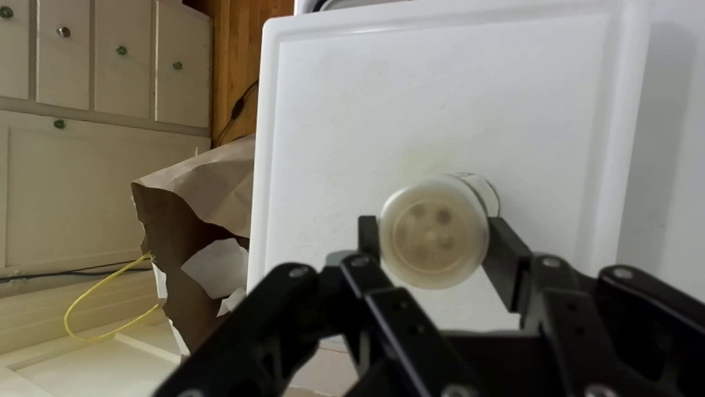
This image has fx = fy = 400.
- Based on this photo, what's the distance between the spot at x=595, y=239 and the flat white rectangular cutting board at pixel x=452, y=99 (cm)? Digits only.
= 12.7
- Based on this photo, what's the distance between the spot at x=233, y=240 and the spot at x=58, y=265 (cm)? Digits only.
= 103.6
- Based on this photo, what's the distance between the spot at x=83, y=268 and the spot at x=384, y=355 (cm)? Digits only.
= 159.2
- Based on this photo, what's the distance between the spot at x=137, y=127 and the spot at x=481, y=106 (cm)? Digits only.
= 153.9
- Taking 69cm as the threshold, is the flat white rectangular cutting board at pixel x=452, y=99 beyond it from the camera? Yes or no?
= no
